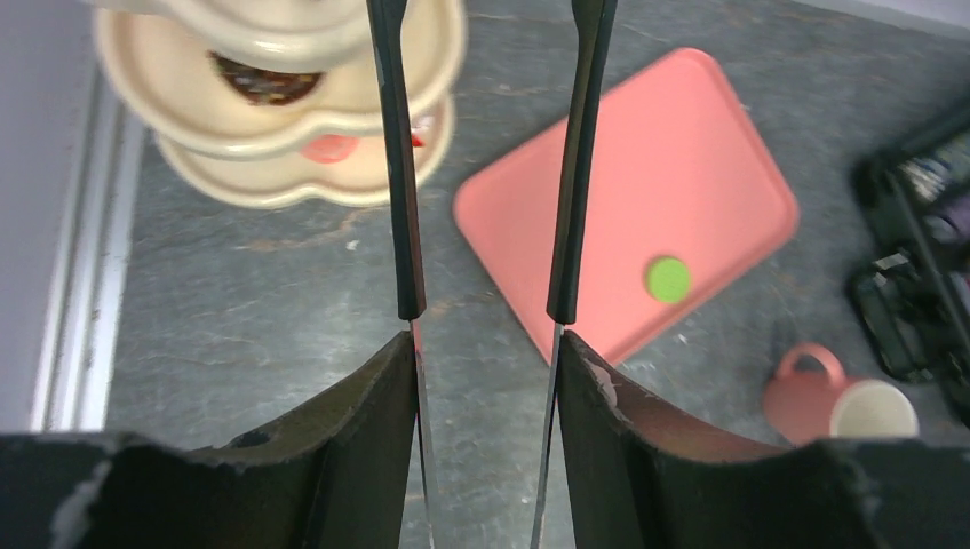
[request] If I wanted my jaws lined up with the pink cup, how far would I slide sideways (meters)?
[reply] Right: 0.289 m.
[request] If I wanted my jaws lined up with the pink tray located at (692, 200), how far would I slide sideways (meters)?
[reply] Right: 0.205 m.
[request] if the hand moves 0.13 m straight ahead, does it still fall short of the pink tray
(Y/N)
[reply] Y.
